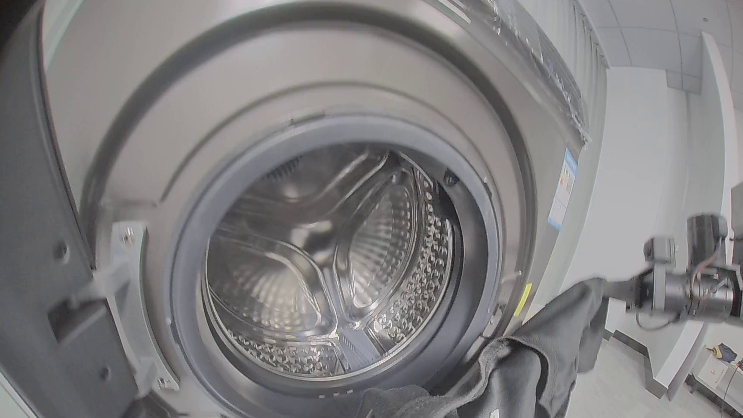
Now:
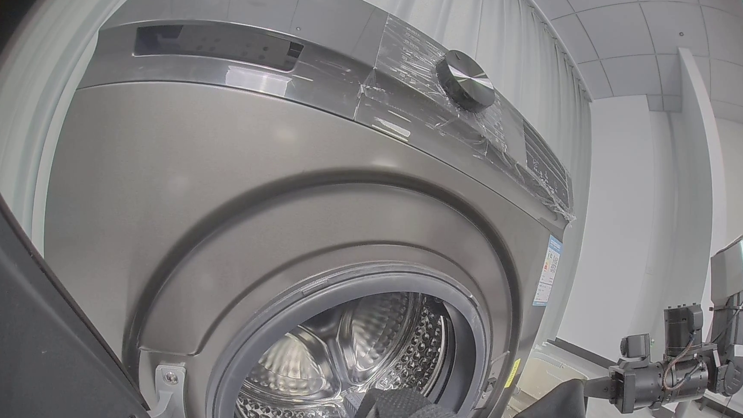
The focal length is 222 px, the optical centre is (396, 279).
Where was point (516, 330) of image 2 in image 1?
[530, 246]
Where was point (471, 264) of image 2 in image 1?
[486, 146]
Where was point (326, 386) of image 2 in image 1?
[321, 322]
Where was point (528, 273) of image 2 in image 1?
[544, 181]
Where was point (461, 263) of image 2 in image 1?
[474, 141]
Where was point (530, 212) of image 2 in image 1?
[547, 112]
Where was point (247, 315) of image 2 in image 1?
[221, 149]
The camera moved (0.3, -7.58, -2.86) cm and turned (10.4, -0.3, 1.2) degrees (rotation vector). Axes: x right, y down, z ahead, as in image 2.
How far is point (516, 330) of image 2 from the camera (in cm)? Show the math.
In image 1: (530, 246)
Lens distortion: too large to triangulate
Estimated depth ~ 30.6 cm
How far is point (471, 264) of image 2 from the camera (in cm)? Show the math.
In image 1: (486, 146)
Lens distortion: too large to triangulate
Estimated depth ~ 22.8 cm
